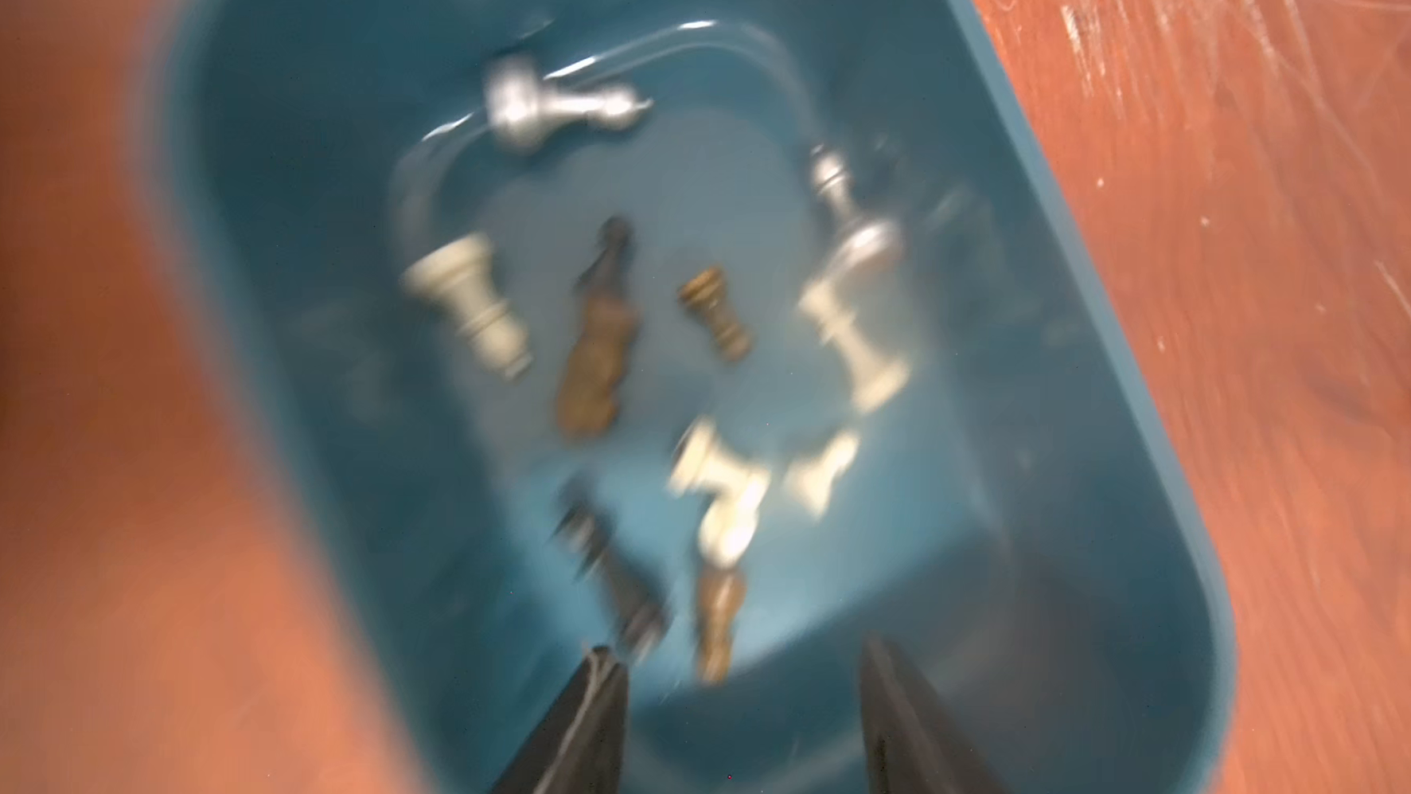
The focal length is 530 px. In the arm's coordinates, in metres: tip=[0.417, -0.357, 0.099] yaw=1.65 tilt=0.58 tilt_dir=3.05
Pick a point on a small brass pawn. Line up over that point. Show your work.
Small brass pawn: pixel (704, 294)
Spot straight below the gripper: (725, 540)
Offset right in the picture ≈ -0.007 m
Offset up in the picture ≈ 0.074 m
Picture right, in the arm's axes = (cos(yaw), sin(yaw)) = (cos(1.65), sin(1.65)) = (-0.079, 0.997)
Picture up, in the arm's axes = (-sin(yaw), cos(yaw)) = (-0.997, -0.079)
Move = offset right * picture right + offset up * picture up = -0.007 * (-0.079, 0.997) + 0.074 * (-0.997, -0.079) = (-0.073, -0.013) m
Target = tip + move = (0.417, -0.357) + (-0.073, -0.013) = (0.344, -0.370) m
Length of the move = sqrt((-0.073)^2 + (-0.013)^2) = 0.074 m
Already lined up (within 0.02 m)? 0.074 >= 0.02, so no
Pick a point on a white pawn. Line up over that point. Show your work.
White pawn: pixel (450, 277)
Spot straight below the gripper: (725, 540)
Offset right in the picture ≈ -0.082 m
Offset up in the picture ≈ 0.077 m
Picture right, in the arm's axes = (cos(yaw), sin(yaw)) = (cos(1.65), sin(1.65)) = (-0.079, 0.997)
Picture up, in the arm's axes = (-sin(yaw), cos(yaw)) = (-0.997, -0.079)
Move = offset right * picture right + offset up * picture up = -0.082 * (-0.079, 0.997) + 0.077 * (-0.997, -0.079) = (-0.070, -0.088) m
Target = tip + move = (0.417, -0.357) + (-0.070, -0.088) = (0.347, -0.445) m
Length of the move = sqrt((-0.070)^2 + (-0.088)^2) = 0.112 m
Already lined up (within 0.02 m)? 0.112 >= 0.02, so no
